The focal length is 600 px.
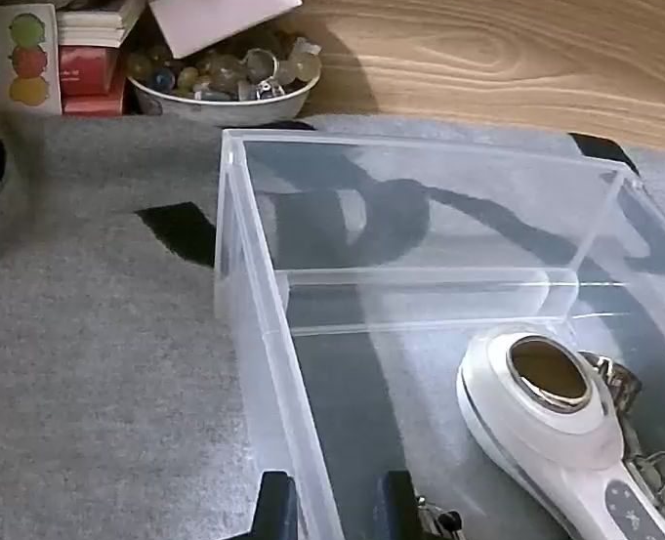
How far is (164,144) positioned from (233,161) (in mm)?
113

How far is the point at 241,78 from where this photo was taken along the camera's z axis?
0.291 metres

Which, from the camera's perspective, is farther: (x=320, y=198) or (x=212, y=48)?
(x=212, y=48)

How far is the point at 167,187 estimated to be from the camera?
0.270 meters

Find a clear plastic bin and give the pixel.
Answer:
[279,335]

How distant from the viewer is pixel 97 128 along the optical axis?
0.261 metres

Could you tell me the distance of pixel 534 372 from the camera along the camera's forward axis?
175 millimetres

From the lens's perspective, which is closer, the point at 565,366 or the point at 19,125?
the point at 565,366

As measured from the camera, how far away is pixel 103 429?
17.8 cm

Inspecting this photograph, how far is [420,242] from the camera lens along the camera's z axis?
0.730 ft

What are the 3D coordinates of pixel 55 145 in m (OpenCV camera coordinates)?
(-0.128, -0.060, 0.253)

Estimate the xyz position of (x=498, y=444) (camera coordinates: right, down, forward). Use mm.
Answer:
(50, 52, 171)

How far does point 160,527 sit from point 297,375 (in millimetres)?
79

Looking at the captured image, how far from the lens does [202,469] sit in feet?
0.572

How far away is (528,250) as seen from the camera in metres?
0.238

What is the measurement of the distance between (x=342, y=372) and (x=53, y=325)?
10.9 centimetres

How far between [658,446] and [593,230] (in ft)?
0.304

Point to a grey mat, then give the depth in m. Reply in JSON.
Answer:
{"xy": [69, 374], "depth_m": 0.192}

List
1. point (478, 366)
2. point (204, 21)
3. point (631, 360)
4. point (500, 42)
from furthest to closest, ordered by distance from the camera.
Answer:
point (500, 42), point (204, 21), point (631, 360), point (478, 366)
